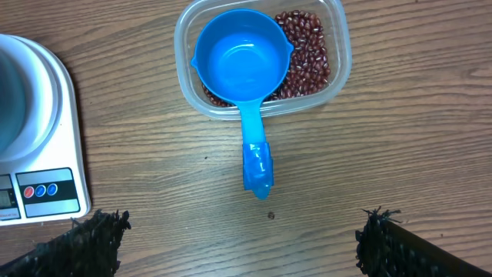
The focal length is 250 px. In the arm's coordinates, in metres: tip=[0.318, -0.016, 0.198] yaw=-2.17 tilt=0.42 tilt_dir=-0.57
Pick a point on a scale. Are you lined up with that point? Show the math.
Scale: pixel (43, 185)
Going straight down, the gripper lands at: (246, 175)
Offset right in the picture ~ -0.239 m
Offset up in the picture ~ -0.025 m
Picture right, in the arm's axes = (cos(yaw), sin(yaw)) = (cos(-2.17), sin(-2.17)) = (-0.564, -0.826)
Picture up, in the arm's axes = (-sin(yaw), cos(yaw)) = (0.826, -0.564)
Move = offset right * picture right + offset up * picture up = -0.239 * (-0.564, -0.826) + (-0.025) * (0.826, -0.564) = (0.114, 0.212) m
Target = tip + move = (0.318, -0.016) + (0.114, 0.212) = (0.432, 0.196) m
Distance to move = sqrt(0.114**2 + 0.212**2) = 0.241 m
Lined up (within 0.02 m)? 0.241 >= 0.02, so no
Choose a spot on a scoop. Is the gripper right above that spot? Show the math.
Scoop: pixel (243, 49)
Going straight down, the gripper lands at: (246, 175)
Offset right in the picture ~ -0.005 m
Offset up in the picture ~ 0.128 m
Picture right, in the arm's axes = (cos(yaw), sin(yaw)) = (cos(-2.17), sin(-2.17)) = (-0.564, -0.826)
Picture up, in the arm's axes = (-sin(yaw), cos(yaw)) = (0.826, -0.564)
Move = offset right * picture right + offset up * picture up = -0.005 * (-0.564, -0.826) + 0.128 * (0.826, -0.564) = (0.109, -0.068) m
Target = tip + move = (0.318, -0.016) + (0.109, -0.068) = (0.427, -0.084) m
Distance to move = sqrt(0.109**2 + (-0.068)**2) = 0.128 m
Lined up (within 0.02 m)? 0.128 >= 0.02, so no
